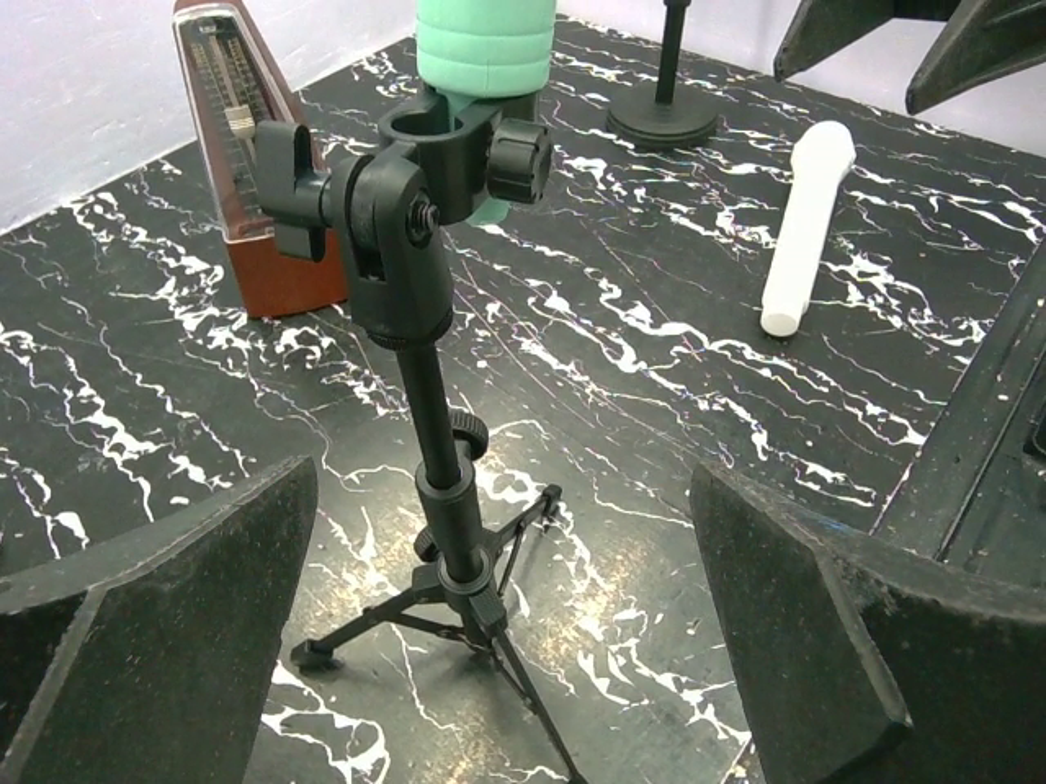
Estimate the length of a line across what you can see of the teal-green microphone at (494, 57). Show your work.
Real span ≈ 3.0 cm
Opposite edges: (417, 57), (549, 57)
Span in pixels = 549 - 417 = 132 px
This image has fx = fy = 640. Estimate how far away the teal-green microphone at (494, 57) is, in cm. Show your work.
Depth = focal length · real span / span in pixels = 640 · 3.0 / 132 = 14.5 cm
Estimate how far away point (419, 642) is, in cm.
33.1
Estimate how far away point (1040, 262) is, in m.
0.491
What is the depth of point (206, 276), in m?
0.522
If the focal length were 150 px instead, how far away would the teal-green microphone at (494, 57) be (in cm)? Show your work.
Depth = focal length · real span / span in pixels = 150 · 3.0 / 132 = 3.4 cm
